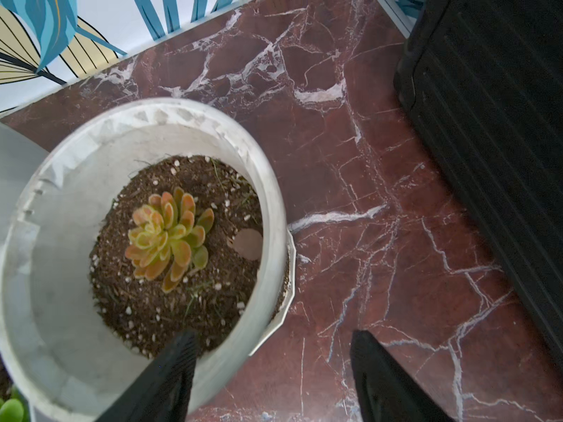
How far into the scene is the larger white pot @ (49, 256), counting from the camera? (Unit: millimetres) 147 millimetres
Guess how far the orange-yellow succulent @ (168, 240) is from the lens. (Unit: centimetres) 15.2 centimetres
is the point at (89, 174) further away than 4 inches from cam yep
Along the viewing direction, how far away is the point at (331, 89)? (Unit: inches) 11.9 inches
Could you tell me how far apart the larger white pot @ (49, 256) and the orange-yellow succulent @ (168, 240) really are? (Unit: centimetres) 7.7 centimetres
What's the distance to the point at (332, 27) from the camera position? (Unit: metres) 0.326 metres
